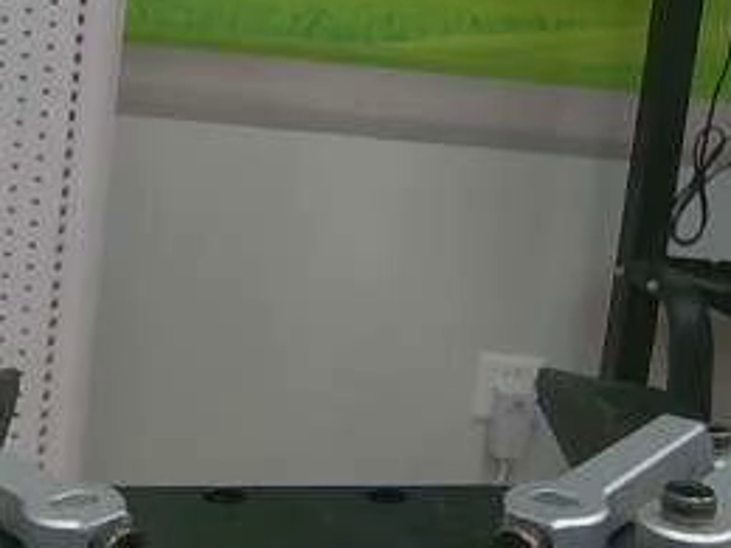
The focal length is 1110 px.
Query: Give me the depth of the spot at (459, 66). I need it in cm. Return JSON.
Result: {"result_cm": 135.0}
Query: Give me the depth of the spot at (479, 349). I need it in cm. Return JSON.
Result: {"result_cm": 143.5}
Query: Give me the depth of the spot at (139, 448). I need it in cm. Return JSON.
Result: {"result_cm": 138.4}
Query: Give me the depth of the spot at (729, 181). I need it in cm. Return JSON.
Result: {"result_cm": 144.9}
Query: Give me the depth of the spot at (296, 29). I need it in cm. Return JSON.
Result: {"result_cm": 130.2}
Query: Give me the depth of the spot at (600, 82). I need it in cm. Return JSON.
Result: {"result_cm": 138.8}
